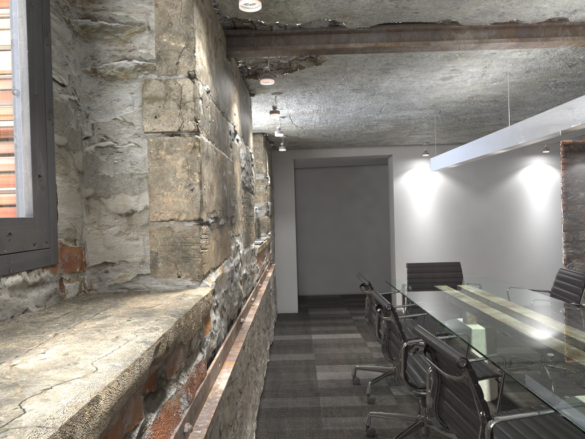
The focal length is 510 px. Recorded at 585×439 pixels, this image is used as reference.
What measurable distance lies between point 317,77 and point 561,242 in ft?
16.2

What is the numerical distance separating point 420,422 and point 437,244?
4123mm

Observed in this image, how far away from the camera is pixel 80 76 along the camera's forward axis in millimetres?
1565

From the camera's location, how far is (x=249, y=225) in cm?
317

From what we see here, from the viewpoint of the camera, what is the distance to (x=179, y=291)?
5.12 ft

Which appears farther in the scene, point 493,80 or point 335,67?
point 493,80

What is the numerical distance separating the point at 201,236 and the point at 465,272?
565 cm

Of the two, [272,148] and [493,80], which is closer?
[493,80]

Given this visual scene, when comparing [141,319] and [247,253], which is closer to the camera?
[141,319]

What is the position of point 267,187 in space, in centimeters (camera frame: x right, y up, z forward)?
(-26, 34, 534)

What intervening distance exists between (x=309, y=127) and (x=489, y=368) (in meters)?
3.04

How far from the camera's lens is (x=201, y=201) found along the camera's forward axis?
1589 millimetres

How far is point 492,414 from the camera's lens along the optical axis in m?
2.10

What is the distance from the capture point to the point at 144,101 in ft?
5.11

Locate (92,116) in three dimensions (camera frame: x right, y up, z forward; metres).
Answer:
(-0.62, 0.32, 1.57)

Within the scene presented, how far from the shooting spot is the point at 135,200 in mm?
1579

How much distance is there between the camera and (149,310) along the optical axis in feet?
4.15

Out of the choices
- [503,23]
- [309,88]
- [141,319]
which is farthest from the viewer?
[309,88]

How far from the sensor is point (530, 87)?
3.59 meters

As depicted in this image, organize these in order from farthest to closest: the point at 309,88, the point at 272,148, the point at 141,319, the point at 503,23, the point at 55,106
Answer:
the point at 272,148 → the point at 309,88 → the point at 503,23 → the point at 55,106 → the point at 141,319

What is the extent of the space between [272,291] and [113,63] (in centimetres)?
403

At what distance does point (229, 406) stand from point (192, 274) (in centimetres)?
72

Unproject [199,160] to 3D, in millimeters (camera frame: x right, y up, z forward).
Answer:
(-291, 184, 1580)
